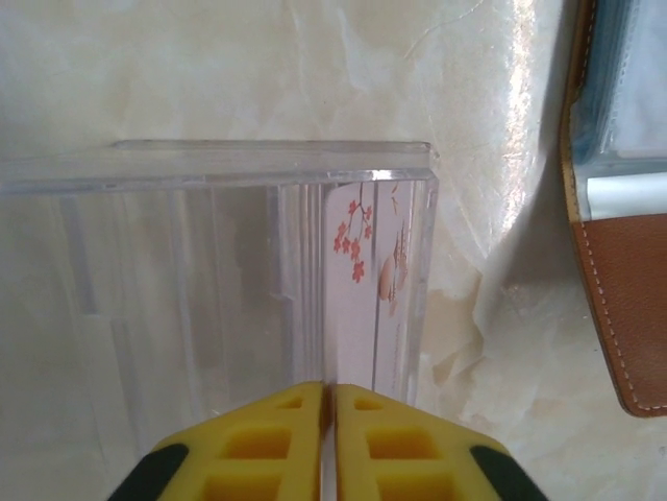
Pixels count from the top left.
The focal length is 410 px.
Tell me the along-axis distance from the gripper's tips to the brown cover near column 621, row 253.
0.043 meters
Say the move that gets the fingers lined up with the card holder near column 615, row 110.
Right by 0.080 meters / up by 0.058 meters
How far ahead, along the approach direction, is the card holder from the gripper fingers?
0.052 meters
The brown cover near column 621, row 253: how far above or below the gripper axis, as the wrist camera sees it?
Up by 0.018 meters
